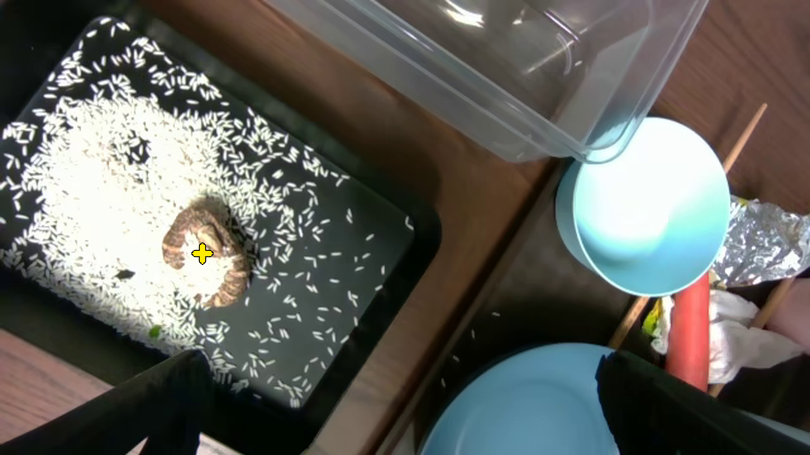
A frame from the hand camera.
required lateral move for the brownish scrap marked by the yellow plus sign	Left
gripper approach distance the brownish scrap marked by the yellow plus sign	14.3 centimeters
